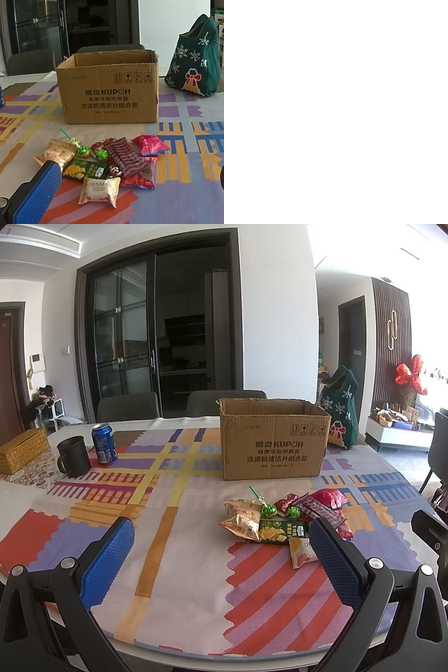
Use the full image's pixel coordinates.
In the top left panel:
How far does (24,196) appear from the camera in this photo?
7.6cm

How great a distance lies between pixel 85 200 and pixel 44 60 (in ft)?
3.371

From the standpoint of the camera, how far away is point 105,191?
26.7 centimetres

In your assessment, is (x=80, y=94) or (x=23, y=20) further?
(x=23, y=20)

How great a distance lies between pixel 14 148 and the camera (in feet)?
1.390

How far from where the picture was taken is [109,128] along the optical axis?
1.525 ft

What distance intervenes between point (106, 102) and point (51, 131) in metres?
0.160

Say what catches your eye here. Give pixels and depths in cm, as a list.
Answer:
- striped maroon packet [128,156]: 33.0 cm
- pink packet [151,143]: 35.2 cm
- green cracker box [85,168]: 33.4 cm
- green festive bag [196,58]: 52.0 cm
- open cardboard box [110,88]: 42.7 cm

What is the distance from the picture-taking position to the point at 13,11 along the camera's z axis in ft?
5.786

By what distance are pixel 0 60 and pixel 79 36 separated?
1951 mm

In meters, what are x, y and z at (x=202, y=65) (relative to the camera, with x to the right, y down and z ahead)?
(0.265, -0.138, 0.513)

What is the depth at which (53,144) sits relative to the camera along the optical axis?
375mm

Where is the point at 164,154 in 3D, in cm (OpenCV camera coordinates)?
(10.1, 8.3, 35.9)

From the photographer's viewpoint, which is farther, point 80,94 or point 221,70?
point 221,70

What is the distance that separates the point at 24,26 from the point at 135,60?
1.876 meters

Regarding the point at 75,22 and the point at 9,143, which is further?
the point at 75,22

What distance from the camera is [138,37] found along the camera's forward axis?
153.5 centimetres

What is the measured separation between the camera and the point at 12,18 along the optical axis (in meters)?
1.806
